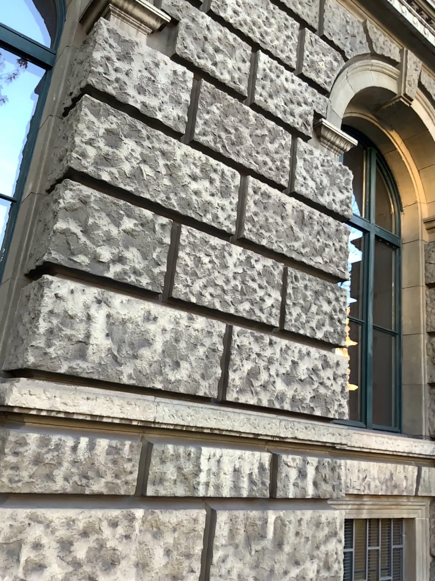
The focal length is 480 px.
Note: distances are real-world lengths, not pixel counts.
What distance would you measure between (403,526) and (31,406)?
11.6 feet

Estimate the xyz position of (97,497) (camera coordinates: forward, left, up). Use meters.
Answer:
(2.25, 0.56, -0.99)

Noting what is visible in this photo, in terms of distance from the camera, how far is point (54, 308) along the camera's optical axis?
227cm

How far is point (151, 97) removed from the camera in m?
2.84

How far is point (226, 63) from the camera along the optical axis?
10.8 feet

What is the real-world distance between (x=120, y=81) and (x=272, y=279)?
150 centimetres

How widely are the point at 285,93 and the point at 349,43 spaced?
124cm

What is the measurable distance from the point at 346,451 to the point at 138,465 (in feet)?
5.76

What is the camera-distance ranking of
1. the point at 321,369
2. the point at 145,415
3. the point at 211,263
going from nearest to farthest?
the point at 145,415
the point at 211,263
the point at 321,369

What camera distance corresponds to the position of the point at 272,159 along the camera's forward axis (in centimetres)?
339

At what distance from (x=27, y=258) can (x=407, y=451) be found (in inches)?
137

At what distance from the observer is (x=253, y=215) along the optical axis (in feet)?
10.4

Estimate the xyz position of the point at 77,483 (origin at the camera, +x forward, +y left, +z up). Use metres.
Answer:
(2.18, 0.63, -0.90)

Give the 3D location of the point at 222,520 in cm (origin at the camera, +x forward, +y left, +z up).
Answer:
(262, -3, -128)

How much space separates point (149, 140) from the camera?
278 cm

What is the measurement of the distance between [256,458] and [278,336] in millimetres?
769

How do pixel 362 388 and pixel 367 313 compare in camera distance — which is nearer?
pixel 362 388

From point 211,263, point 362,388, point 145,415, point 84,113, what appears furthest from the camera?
point 362,388

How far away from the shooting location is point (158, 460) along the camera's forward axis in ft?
8.02

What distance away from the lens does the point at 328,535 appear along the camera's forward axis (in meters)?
3.07

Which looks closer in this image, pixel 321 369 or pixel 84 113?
pixel 84 113

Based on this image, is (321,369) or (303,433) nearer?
(303,433)

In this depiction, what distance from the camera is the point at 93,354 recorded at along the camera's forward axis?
234 cm
